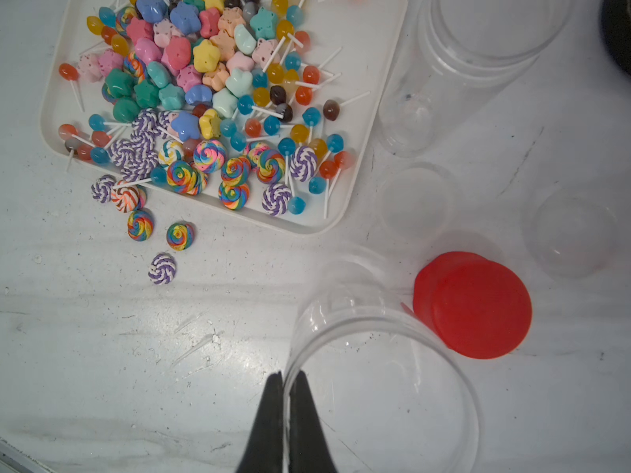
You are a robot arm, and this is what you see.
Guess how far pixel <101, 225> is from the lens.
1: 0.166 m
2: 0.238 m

2

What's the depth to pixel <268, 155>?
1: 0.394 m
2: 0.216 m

2

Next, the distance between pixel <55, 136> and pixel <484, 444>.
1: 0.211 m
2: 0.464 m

2

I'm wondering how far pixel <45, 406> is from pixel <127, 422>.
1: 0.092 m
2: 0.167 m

1

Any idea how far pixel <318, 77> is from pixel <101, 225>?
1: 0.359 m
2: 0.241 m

2

